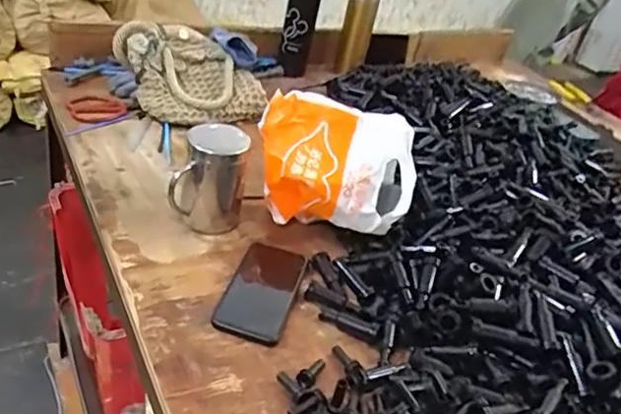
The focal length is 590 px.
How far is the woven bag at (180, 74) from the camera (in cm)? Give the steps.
Edge pixels: (116, 30), (261, 115)
Actual size: about 29.5 cm
Apparent size = sqrt((261 - 116)^2 + (115 - 30)^2) = 168 px
Distance = focal length * actual size / apparent size = 590 * 29.5 / 168 = 103.6 cm
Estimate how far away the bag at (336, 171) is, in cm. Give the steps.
Edge pixels: (263, 162), (415, 163)
Actual size: about 19.5 cm
Apparent size = sqrt((415 - 263)^2 + (163 - 162)^2) = 152 px
Distance = focal length * actual size / apparent size = 590 * 19.5 / 152 = 75.7 cm
